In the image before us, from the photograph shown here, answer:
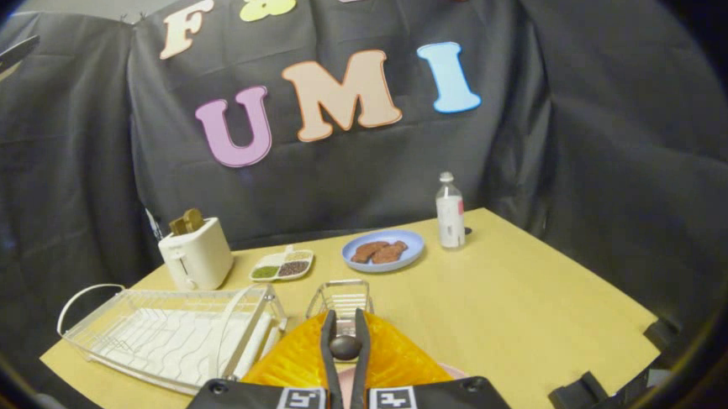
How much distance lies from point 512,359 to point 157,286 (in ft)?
3.073

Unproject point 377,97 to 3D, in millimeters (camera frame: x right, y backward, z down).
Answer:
(52, -890, -424)

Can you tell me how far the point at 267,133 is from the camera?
3.011ft

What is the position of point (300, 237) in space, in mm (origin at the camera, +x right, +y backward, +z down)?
(-239, -1014, 142)

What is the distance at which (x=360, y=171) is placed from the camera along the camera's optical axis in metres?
0.954

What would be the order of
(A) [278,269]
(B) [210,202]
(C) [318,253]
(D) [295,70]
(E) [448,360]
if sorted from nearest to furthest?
(E) [448,360], (A) [278,269], (C) [318,253], (D) [295,70], (B) [210,202]

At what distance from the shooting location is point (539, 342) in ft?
0.925

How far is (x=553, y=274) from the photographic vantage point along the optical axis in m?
0.429

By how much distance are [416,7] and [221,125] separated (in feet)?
3.061

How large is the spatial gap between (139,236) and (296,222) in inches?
29.73

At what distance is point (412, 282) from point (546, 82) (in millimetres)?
986

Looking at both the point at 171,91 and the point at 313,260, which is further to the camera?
the point at 171,91

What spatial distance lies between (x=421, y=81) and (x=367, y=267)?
73.9 cm

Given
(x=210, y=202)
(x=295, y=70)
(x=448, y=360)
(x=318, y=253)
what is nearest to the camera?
(x=448, y=360)

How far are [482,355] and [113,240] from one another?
4.309ft

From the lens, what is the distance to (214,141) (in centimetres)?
91.8

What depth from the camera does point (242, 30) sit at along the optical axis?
0.809 meters

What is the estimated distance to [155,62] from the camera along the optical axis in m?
0.813

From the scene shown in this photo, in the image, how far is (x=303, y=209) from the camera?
0.991 meters

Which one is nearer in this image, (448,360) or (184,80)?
(448,360)

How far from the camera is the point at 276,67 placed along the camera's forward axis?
0.856m

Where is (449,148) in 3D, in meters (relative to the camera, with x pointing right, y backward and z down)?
(0.302, -0.920, -0.226)

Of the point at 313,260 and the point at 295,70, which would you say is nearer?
the point at 313,260
